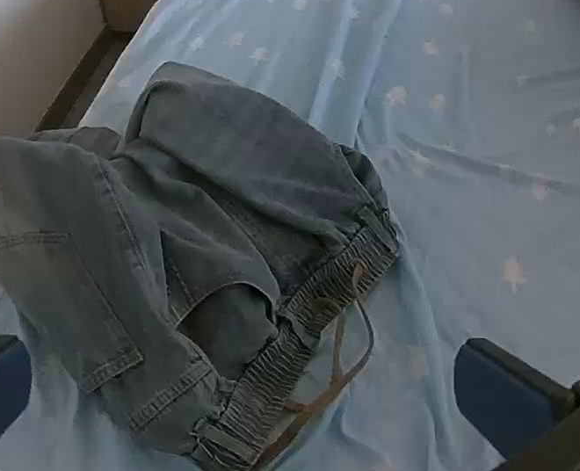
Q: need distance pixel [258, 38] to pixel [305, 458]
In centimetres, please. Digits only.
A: 58.4
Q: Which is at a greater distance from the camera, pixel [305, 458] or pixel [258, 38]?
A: pixel [258, 38]
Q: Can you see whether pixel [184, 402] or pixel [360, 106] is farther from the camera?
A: pixel [360, 106]
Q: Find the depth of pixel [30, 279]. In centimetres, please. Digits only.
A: 55.9
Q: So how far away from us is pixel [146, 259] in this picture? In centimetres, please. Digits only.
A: 56.9
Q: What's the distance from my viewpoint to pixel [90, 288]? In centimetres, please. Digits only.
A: 55.9
